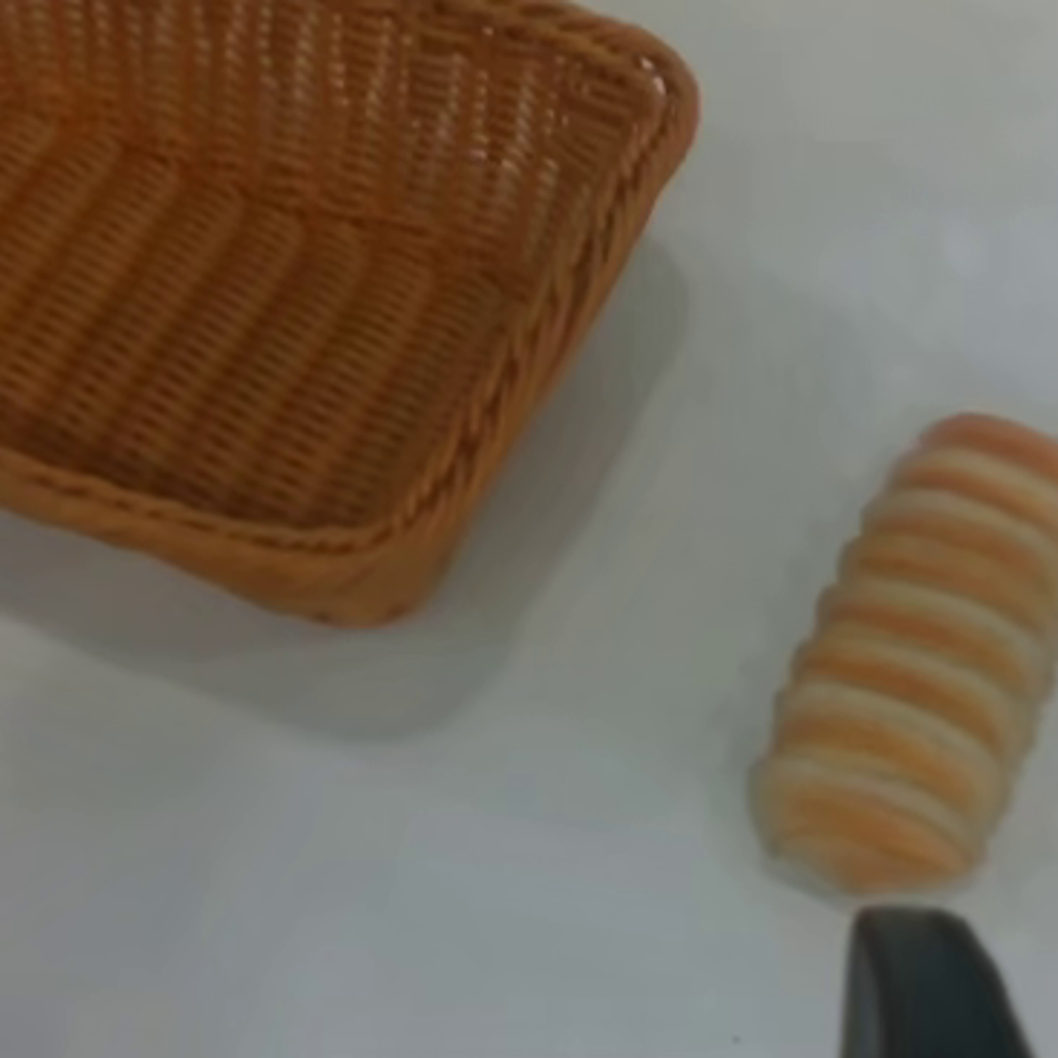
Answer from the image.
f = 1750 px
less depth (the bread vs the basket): the bread
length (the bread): 14 centimeters
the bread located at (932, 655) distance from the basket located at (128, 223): 30 centimeters
